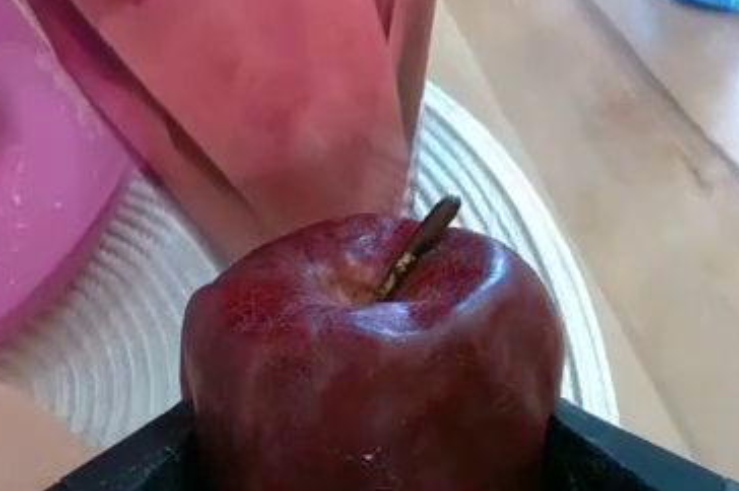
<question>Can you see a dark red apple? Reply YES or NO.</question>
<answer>YES</answer>
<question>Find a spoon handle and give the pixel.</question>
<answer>not in frame</answer>
